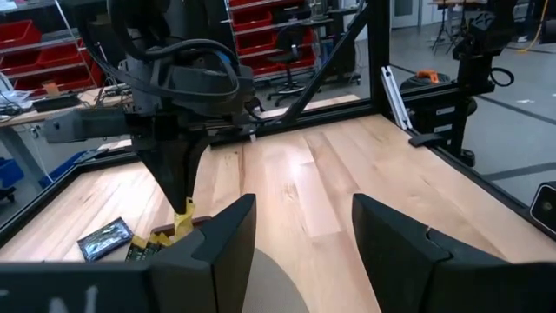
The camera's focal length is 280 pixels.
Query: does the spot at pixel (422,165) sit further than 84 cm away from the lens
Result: no
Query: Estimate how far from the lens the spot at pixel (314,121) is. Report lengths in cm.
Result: 65.6 cm
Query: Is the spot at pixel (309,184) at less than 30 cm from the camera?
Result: no
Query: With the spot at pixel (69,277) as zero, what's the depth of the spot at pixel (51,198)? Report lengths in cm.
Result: 51.7 cm
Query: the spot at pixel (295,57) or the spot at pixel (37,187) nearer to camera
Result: the spot at pixel (37,187)
